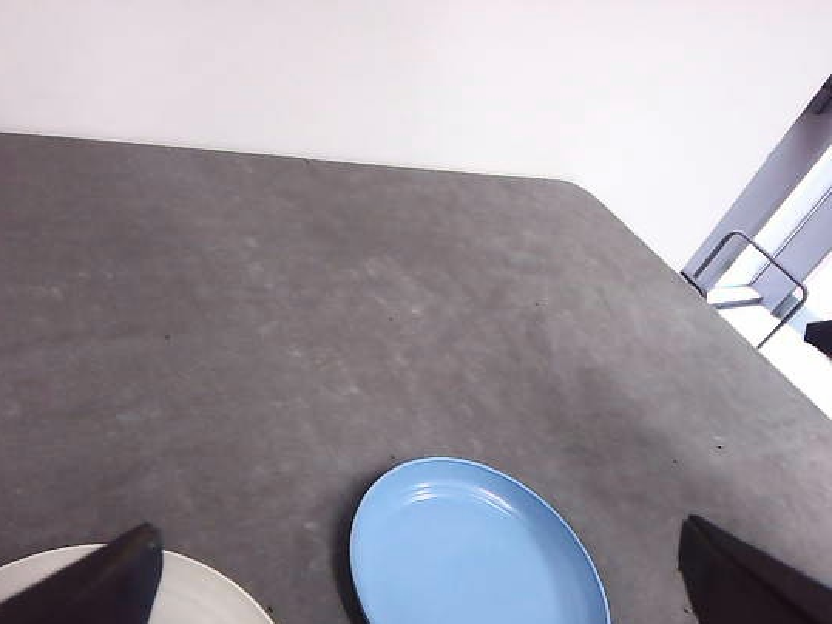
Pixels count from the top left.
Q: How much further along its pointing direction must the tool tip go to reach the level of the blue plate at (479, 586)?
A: Roughly 0.310 m.
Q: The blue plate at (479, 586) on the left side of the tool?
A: No.
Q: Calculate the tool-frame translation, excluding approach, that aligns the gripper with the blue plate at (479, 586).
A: Right by 0.038 m, then down by 0.248 m.
